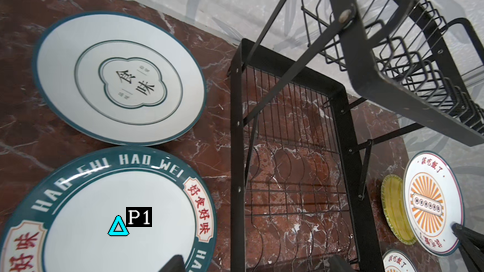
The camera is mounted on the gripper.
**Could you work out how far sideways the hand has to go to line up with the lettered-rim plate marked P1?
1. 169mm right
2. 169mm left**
2

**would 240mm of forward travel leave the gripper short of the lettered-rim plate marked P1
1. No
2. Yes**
1

